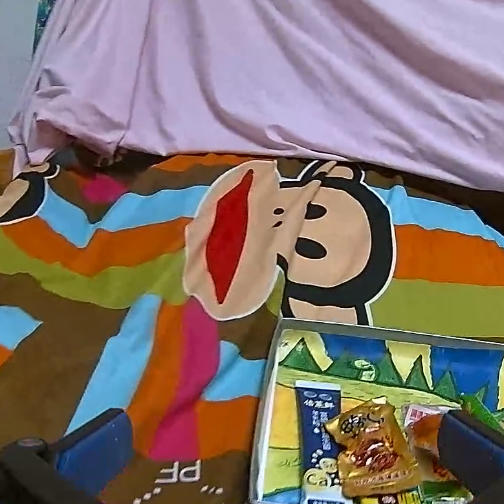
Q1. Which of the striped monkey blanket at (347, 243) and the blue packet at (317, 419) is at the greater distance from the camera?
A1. The striped monkey blanket.

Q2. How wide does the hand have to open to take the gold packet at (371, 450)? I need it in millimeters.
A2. Approx. 58mm.

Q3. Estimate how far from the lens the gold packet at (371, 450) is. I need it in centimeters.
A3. Approx. 36.0cm.

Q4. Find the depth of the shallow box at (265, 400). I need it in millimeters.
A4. Approx. 400mm.

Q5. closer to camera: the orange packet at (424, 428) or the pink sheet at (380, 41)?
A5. The orange packet.

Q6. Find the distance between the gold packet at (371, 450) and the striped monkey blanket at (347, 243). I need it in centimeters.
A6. Approx. 30.7cm.

